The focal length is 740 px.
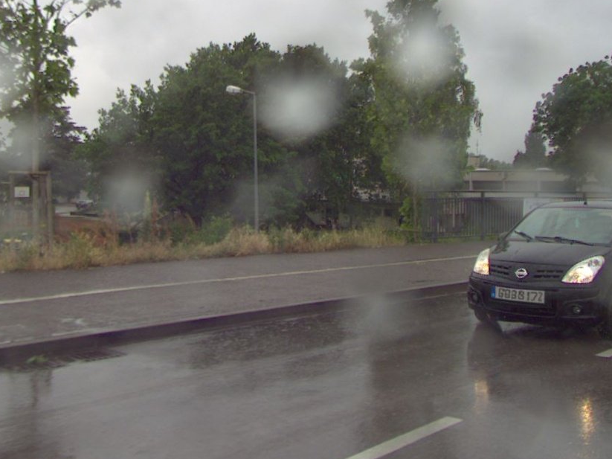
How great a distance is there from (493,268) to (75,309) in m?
4.93

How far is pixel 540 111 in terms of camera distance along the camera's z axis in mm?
75975

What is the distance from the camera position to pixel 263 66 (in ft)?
170

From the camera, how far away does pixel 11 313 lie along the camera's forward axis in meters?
7.93

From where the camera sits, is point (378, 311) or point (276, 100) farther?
point (276, 100)

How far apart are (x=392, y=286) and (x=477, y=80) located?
53478mm

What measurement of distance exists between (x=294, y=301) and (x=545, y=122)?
69.8 meters

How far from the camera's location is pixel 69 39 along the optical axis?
11.9m

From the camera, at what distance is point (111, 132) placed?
153 feet

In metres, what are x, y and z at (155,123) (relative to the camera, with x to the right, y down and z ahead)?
(-10.51, -7.11, 50.39)

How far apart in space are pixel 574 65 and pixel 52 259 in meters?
73.9

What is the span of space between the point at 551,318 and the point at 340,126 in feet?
145

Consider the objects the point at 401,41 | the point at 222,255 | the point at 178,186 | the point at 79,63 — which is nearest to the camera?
the point at 79,63

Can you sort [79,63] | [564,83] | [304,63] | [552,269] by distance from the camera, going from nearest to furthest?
[552,269], [79,63], [304,63], [564,83]

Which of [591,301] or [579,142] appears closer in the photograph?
[591,301]

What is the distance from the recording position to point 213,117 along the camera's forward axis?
52.3m

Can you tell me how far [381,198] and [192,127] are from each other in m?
19.2

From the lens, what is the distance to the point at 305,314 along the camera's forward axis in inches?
375

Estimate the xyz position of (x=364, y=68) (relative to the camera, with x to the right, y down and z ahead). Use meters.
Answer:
(1.44, -4.02, 19.47)

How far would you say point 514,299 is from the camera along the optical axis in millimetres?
8752

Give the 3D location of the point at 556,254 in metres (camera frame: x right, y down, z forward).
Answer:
(2.65, 0.24, 8.63)

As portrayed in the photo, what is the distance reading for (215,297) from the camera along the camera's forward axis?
9.53 m

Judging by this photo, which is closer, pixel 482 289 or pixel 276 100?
pixel 482 289
